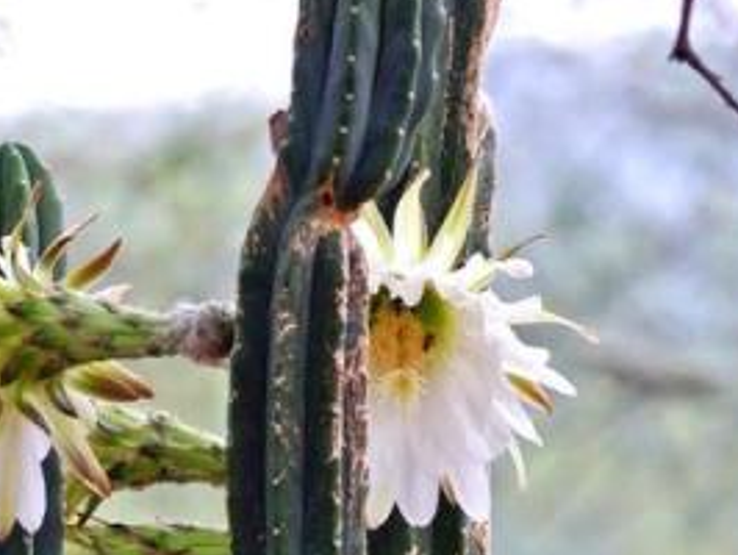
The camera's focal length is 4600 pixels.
In camera coordinates, the spot at [362, 48] has a depth of 2.56 meters.
In camera coordinates, the white cactus flower @ [445, 364] has a depth of 2.61 meters.
The spot at [348, 331] appears at a camera distance of 2.57 meters.
